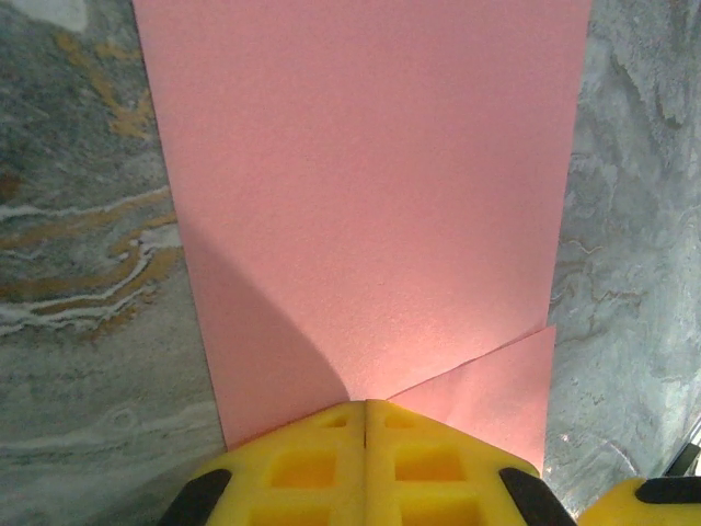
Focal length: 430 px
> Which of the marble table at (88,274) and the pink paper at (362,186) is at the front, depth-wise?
The marble table
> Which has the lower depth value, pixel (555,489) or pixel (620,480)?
Pixel (555,489)
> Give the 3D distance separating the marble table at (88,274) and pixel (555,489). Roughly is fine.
Roughly 21 cm
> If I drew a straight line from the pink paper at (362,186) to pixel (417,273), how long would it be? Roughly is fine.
Roughly 3 cm
